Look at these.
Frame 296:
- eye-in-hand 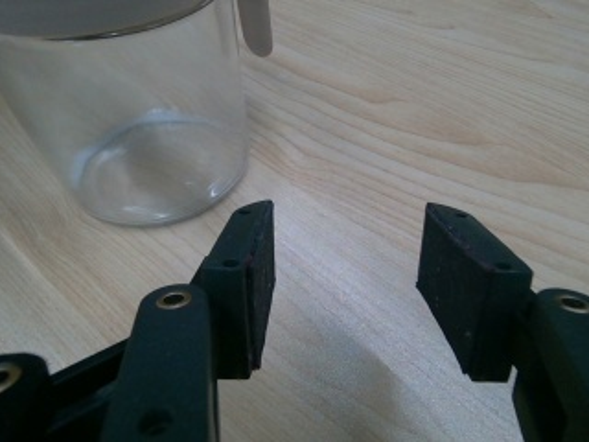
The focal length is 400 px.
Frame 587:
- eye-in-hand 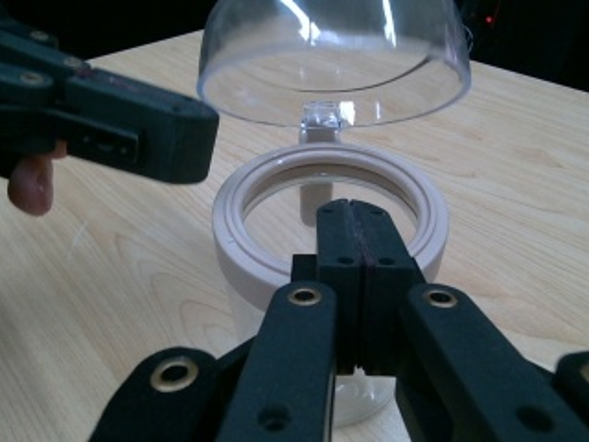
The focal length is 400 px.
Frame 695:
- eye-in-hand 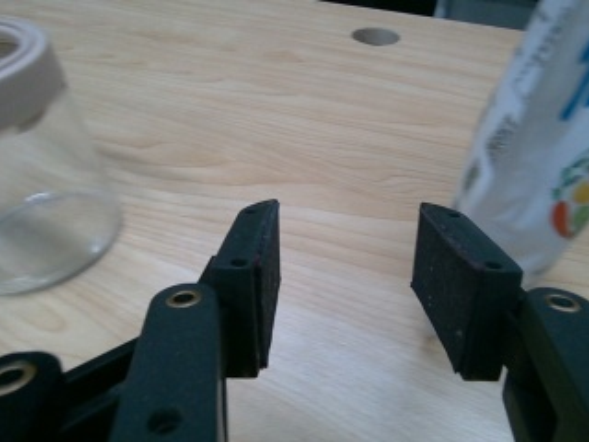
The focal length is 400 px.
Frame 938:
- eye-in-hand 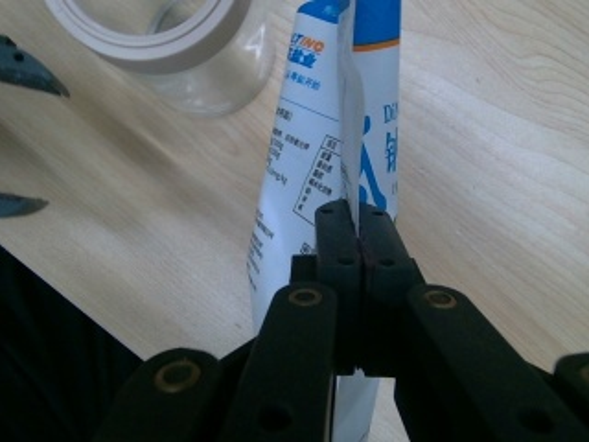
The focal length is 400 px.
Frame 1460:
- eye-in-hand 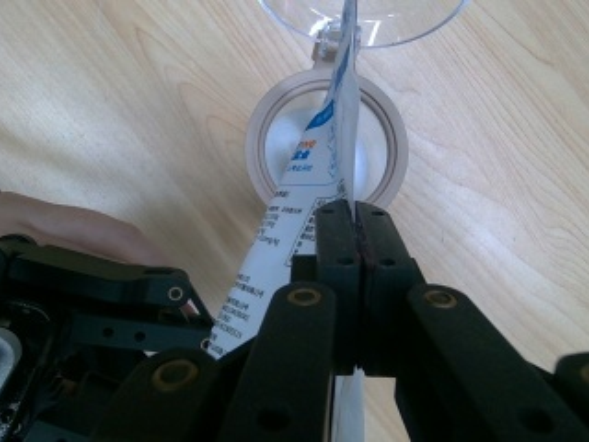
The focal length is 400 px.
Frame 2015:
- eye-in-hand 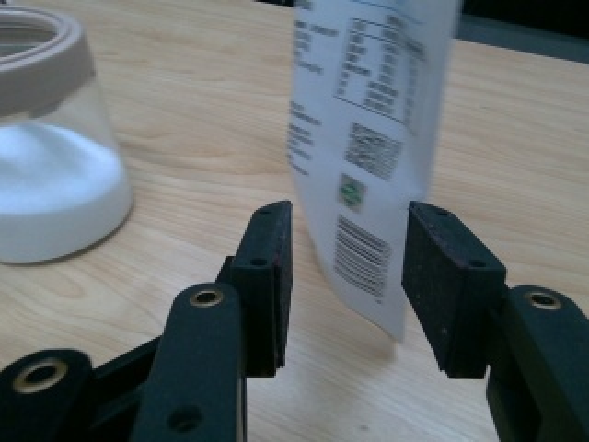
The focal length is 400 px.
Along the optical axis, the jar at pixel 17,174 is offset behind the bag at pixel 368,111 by 3 cm.
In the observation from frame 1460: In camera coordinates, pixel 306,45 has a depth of 28 cm.
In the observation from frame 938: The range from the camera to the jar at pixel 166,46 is 15 cm.
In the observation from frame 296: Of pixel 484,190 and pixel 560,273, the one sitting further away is pixel 484,190.
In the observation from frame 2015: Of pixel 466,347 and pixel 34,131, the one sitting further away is pixel 34,131.
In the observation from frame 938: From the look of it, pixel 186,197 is 24 cm from the camera.
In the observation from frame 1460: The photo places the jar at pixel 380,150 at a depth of 20 cm.
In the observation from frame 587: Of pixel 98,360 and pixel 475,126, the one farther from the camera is pixel 475,126.
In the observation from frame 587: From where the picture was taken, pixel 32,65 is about 12 cm away.
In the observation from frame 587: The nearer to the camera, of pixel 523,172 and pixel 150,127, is pixel 150,127.
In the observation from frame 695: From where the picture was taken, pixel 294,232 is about 21 cm away.
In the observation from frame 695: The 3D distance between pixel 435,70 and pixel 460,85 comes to 3 cm.
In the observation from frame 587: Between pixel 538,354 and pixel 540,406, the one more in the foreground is pixel 540,406.
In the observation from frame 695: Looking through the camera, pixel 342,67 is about 35 cm away.
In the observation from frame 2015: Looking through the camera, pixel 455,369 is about 8 cm away.
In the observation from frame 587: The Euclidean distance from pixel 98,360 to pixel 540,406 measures 20 cm.
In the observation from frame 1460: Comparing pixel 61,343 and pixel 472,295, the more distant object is pixel 472,295.
